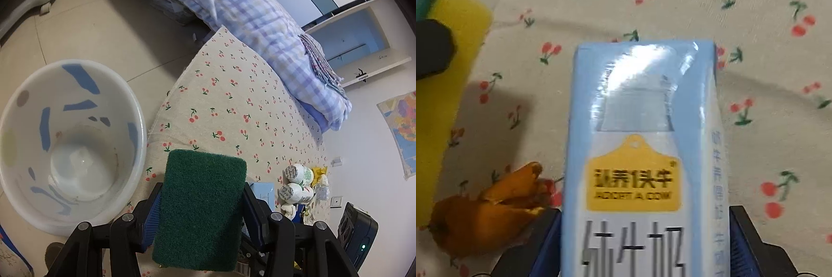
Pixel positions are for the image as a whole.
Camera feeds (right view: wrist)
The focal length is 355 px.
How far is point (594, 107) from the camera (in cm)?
8.6
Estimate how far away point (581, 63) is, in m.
0.090
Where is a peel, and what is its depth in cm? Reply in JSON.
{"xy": [493, 213], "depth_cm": 13.9}
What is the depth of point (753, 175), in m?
0.128
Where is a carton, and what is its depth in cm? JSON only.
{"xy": [640, 218], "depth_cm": 7.7}
